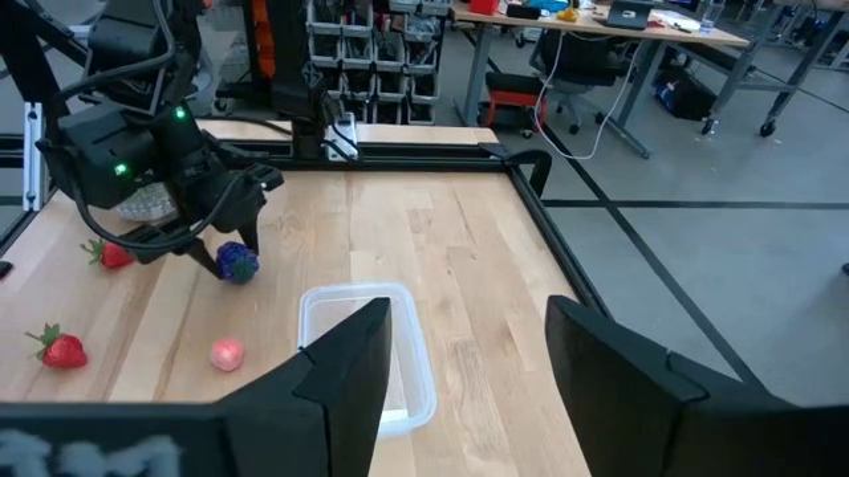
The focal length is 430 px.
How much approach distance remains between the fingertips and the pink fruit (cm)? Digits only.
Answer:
27.1
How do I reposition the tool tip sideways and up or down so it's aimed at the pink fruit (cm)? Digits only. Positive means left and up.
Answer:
+21.1, -19.9
